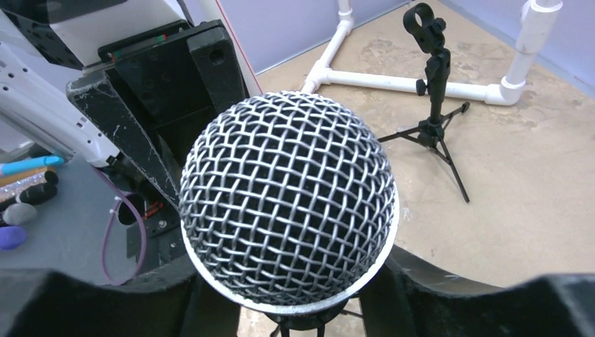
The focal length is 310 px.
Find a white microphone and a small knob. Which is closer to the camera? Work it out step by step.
White microphone: at (290, 198), depth ≈ 6.8 cm
Small knob: at (420, 84), depth ≈ 40.0 cm
Compare the depths: 6.8 < 40.0
Answer: white microphone
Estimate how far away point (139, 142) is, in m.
0.172
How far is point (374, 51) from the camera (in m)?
0.692
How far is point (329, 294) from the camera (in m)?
0.078
